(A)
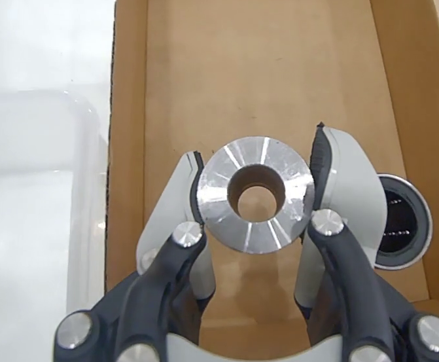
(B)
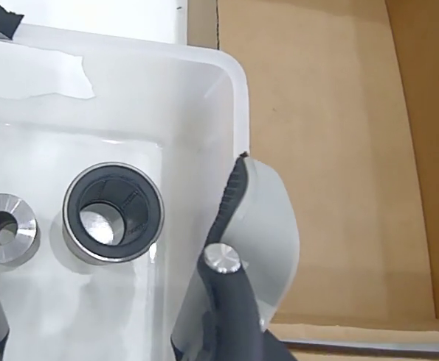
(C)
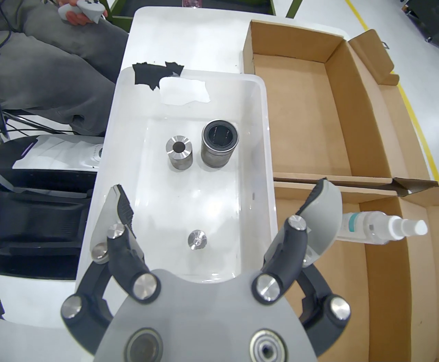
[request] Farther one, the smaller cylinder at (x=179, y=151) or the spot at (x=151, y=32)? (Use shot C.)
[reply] The spot at (x=151, y=32).
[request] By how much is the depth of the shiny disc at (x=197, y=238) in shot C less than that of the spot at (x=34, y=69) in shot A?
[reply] 2.1 in.
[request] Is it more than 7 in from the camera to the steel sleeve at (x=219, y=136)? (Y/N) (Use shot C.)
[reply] Y.
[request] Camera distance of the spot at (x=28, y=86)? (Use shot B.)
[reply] 7.3 in.
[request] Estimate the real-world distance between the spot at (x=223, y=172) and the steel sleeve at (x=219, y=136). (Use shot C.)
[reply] 2.6 in.
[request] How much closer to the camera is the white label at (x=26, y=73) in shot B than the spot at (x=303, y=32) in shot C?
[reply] 5.6 in.
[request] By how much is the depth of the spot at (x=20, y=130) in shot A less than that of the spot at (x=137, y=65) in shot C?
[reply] 1.2 in.
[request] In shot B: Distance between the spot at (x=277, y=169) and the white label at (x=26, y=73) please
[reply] 7.8 in.
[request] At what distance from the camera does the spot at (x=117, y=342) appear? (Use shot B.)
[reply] 8.6 in.
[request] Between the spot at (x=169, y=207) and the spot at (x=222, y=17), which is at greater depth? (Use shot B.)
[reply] The spot at (x=222, y=17).
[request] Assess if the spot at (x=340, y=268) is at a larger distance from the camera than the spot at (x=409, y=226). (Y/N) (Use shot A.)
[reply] N.
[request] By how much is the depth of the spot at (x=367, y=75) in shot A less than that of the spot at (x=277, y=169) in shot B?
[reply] 2.0 in.
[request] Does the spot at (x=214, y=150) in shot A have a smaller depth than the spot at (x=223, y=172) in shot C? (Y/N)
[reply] Y.
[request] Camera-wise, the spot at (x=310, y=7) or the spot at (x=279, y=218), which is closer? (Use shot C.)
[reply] The spot at (x=279, y=218).
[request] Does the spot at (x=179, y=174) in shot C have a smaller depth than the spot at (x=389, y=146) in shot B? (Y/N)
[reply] Y.
